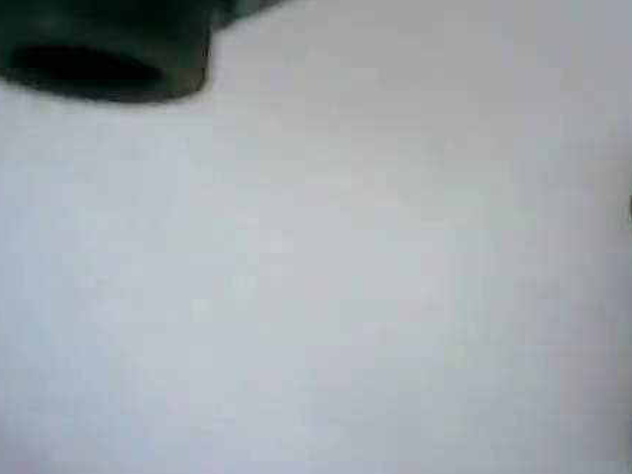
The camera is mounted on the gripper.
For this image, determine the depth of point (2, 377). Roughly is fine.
Close to 8 inches.

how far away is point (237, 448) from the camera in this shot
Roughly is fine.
I'd estimate 8 inches.

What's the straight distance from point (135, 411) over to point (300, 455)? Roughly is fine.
Roughly 2 inches in a straight line.

